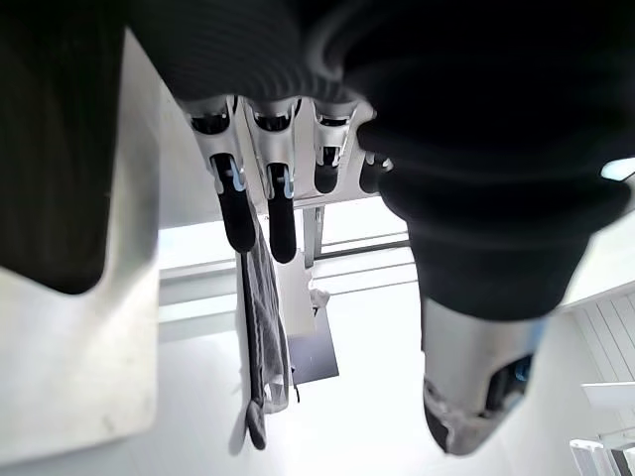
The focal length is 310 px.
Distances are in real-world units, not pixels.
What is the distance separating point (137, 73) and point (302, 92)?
0.310 ft

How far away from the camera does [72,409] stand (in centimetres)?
6.3

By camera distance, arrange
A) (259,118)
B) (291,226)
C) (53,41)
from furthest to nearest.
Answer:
1. (291,226)
2. (259,118)
3. (53,41)

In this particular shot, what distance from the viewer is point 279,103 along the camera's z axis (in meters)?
0.096

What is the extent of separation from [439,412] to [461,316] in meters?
0.032

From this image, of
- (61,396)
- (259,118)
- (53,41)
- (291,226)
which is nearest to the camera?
(61,396)

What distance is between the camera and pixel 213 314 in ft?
0.640

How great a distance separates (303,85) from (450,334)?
0.229 feet

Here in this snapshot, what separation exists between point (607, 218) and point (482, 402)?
4.8 centimetres

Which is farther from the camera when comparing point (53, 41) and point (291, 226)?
point (291, 226)

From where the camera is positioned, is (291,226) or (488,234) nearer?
(488,234)

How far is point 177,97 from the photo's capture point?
3.49 inches

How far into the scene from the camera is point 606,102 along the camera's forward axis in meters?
0.049

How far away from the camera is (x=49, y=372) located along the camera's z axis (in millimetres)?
58

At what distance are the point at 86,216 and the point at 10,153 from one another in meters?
0.019

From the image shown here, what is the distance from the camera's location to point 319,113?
128mm

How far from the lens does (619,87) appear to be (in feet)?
0.160

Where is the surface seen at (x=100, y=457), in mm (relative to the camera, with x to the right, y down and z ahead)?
(-50, 45, 68)

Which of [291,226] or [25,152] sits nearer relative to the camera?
[25,152]

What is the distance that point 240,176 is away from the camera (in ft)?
0.445

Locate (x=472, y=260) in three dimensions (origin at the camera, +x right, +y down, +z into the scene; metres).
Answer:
(0.031, 0.001, 0.066)

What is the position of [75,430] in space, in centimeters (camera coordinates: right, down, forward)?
(-5.0, 3.6, 6.2)
